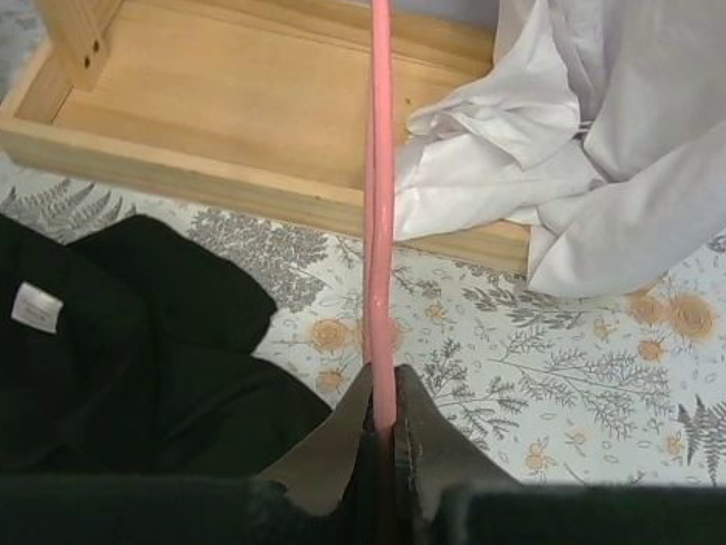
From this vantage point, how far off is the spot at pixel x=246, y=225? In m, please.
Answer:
0.538 metres
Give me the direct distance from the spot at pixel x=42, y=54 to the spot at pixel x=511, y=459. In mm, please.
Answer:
520 millimetres
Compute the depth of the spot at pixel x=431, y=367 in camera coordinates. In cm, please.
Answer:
48.7 centimetres
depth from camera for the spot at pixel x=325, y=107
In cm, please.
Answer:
60.0 centimetres
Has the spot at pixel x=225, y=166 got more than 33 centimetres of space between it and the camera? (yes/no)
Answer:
yes
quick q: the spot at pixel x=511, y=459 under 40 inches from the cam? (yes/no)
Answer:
yes
